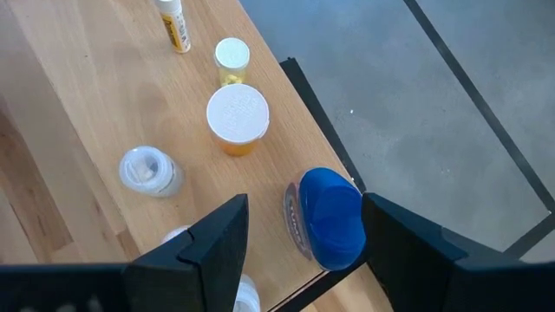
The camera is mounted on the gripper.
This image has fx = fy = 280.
In a selfie-style mirrored version of this photo, is the white bottle seen at <151, 174> on the left side?
A) no
B) yes
Answer: A
If the photo is trimmed a little at a time from the bottom, which of the white bottle seen at <151, 174> or the round white cap seen at <238, 112> gets cut off first?
A) the white bottle
B) the round white cap
Answer: A
Between saying the white bottle seen at <151, 174> is on the photo's right and saying it is on the photo's left, which is the mistake, the first or the second?
A) the first
B) the second
Answer: A
